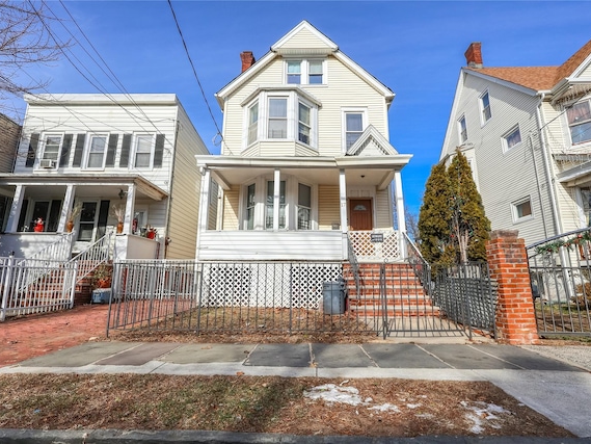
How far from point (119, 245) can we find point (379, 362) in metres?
10.8

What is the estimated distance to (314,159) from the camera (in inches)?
415

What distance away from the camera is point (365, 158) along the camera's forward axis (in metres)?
10.3

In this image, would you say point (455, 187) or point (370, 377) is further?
point (455, 187)

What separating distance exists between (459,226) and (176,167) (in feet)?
41.8

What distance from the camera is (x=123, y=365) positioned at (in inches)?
160

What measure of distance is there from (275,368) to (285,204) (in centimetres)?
812

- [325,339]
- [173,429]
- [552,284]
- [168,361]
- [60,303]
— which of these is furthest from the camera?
[552,284]

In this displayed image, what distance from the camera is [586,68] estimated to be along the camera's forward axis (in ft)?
36.9

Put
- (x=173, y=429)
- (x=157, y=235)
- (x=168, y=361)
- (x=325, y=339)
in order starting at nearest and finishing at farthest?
(x=173, y=429) < (x=168, y=361) < (x=325, y=339) < (x=157, y=235)

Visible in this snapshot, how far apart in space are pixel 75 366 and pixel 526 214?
1567 cm

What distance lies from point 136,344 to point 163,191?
9915mm

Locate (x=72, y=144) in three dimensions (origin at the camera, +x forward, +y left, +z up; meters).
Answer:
(14.85, 10.68, 3.74)

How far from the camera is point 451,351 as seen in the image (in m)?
4.65

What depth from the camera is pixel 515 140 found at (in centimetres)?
1328

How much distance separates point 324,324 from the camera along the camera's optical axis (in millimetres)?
6221

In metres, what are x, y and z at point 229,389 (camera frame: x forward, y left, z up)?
(3.15, 0.68, -1.73)

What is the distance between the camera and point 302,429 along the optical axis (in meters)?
2.34

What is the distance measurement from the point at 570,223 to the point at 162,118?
17.9 m

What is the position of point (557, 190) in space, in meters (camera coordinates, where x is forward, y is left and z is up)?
(10.86, -9.76, 1.17)

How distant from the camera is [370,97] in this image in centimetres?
1381

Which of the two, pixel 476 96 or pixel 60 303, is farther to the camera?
pixel 476 96
